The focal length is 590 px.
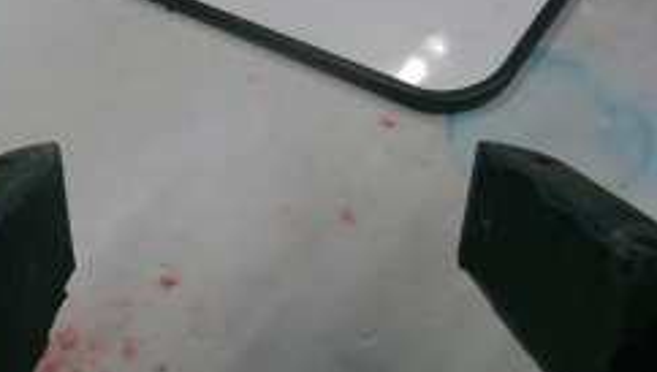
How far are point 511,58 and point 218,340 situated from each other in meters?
0.10

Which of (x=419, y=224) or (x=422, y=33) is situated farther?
(x=422, y=33)

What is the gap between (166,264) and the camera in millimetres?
138

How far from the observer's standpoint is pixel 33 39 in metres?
0.19

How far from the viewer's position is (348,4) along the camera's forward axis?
176 mm

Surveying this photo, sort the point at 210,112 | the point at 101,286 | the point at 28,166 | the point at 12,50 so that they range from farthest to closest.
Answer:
the point at 12,50, the point at 210,112, the point at 101,286, the point at 28,166

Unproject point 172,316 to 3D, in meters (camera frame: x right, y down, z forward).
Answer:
(-0.036, 0.030, 0.131)

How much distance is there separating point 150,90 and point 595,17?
12.3 cm

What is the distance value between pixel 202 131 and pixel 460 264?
7.6cm

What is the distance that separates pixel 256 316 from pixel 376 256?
30 millimetres

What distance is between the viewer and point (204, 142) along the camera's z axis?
0.16m

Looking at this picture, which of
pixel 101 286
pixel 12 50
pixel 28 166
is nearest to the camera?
pixel 28 166

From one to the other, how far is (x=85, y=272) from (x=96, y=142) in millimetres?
41

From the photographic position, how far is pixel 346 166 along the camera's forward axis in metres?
0.15

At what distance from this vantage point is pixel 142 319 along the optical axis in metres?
0.13

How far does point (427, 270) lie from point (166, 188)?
68 mm

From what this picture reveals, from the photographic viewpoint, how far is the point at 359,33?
17.0 cm

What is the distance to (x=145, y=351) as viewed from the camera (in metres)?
0.13

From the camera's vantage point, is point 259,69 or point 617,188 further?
point 259,69

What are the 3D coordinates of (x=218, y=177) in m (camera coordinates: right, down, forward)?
(-0.029, -0.002, 0.151)

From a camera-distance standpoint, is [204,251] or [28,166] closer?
[28,166]

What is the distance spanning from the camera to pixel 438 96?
0.15 m

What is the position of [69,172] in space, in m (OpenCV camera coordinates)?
(-0.072, -0.004, 0.156)
